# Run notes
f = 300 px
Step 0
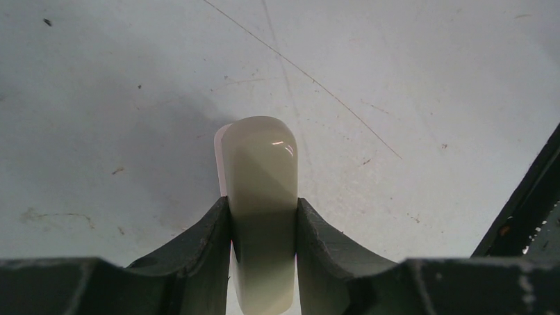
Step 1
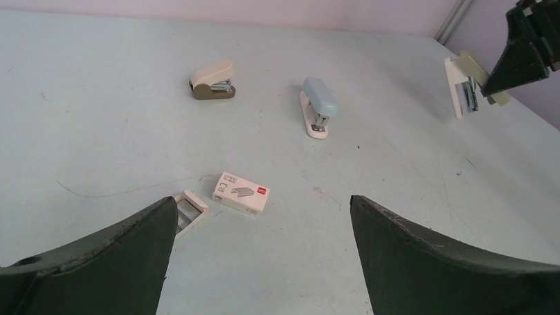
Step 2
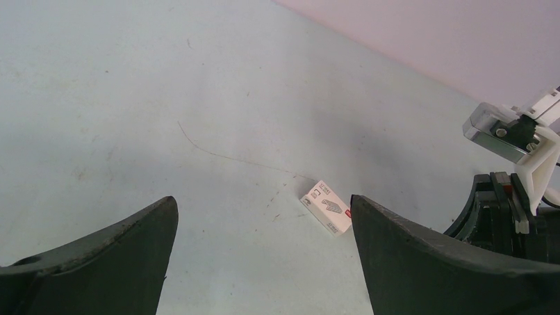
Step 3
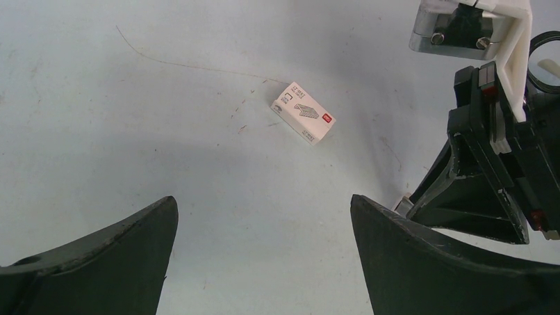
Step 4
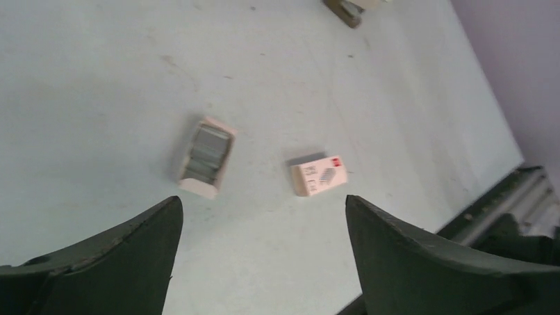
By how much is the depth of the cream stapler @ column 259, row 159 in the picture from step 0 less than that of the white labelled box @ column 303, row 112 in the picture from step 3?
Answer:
15.2 cm.
